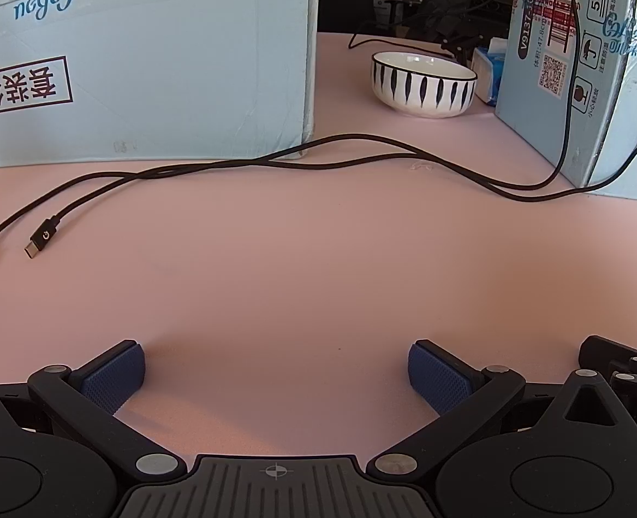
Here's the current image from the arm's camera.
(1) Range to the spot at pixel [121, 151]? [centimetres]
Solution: 26.7
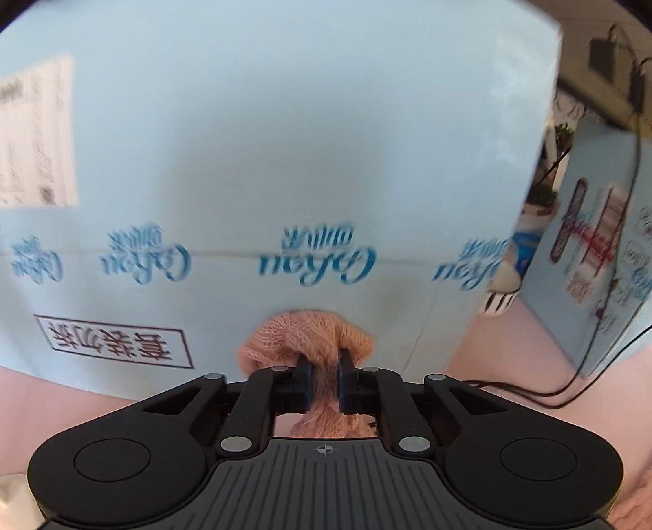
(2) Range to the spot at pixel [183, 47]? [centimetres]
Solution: 7.8
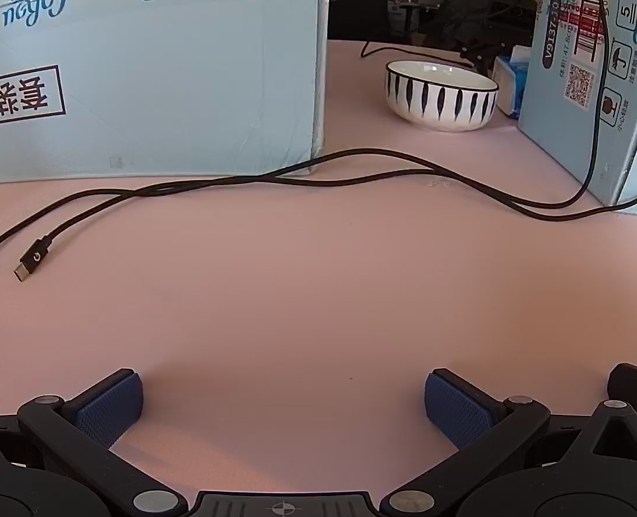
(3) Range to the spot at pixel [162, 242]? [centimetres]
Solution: 21.8
